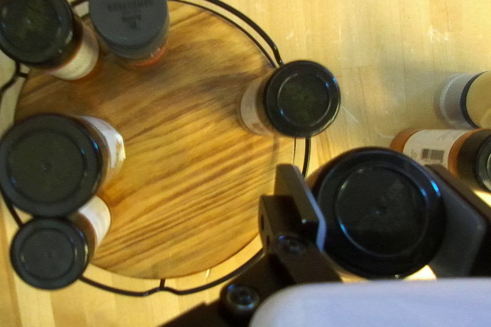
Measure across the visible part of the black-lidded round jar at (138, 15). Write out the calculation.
Real span ≈ 4.2 cm
Edges: (90, 15), (168, 15)
Apparent span = 168 - 90 = 78 px
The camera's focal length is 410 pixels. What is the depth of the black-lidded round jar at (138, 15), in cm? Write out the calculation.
Depth = focal length × real span / apparent span = 410 × 4.2 / 78 = 22.1 cm
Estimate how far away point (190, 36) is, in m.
0.333
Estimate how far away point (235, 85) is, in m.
0.339
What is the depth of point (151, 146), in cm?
33.8
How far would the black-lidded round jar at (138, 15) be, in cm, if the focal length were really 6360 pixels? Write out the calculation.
Depth = focal length × real span / apparent span = 6360 × 4.2 / 78 = 342.5 cm
